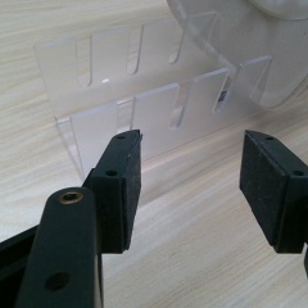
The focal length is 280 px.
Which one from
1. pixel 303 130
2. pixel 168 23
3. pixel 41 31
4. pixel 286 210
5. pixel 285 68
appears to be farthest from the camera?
pixel 41 31

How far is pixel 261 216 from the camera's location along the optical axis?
9.2 centimetres

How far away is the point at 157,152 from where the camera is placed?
0.208 m

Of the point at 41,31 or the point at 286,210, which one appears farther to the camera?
the point at 41,31

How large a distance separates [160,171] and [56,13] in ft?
0.769

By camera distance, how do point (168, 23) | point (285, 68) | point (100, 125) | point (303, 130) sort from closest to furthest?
point (100, 125) → point (285, 68) → point (168, 23) → point (303, 130)

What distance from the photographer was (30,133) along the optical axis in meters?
0.215

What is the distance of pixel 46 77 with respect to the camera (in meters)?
0.190

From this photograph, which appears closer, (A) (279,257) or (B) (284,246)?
(B) (284,246)

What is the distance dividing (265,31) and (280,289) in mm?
170

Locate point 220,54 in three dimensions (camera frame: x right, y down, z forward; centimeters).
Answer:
(5.8, -8.7, 23.9)

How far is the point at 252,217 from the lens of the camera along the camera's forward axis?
0.619ft

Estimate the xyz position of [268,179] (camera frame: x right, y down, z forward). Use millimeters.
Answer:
(37, 8, 86)

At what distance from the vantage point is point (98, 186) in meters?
0.081

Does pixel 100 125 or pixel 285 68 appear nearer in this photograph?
pixel 100 125

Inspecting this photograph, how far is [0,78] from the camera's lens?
248mm

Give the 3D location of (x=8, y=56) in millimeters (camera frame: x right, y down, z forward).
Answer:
(-135, -91, 267)

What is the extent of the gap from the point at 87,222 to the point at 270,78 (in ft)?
0.566

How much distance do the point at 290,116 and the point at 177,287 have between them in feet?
0.616

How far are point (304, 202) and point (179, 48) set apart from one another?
0.596 ft

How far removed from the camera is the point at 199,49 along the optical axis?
239 mm

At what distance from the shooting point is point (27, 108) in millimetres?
231

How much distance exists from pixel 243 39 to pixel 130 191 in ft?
0.582
